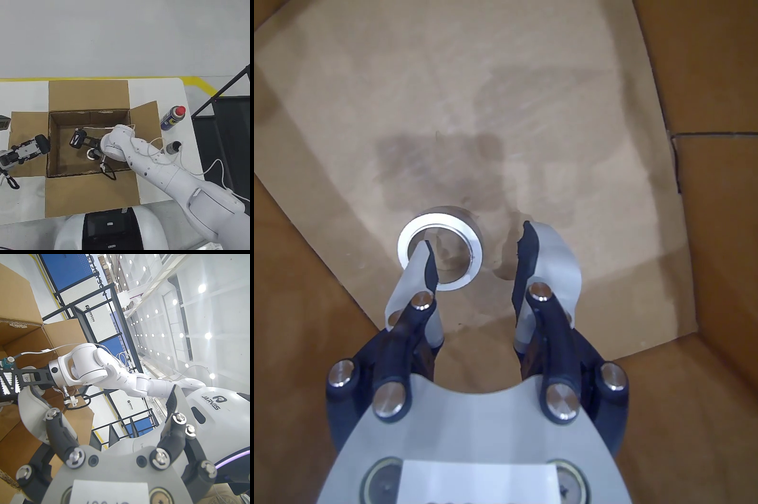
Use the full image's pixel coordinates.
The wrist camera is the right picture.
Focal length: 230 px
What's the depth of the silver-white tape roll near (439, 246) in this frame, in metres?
0.133 metres

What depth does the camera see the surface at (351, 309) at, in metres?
0.148 metres

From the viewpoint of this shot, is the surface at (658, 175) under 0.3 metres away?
yes

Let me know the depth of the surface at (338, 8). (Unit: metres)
0.082 metres

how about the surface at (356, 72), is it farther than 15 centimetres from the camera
no

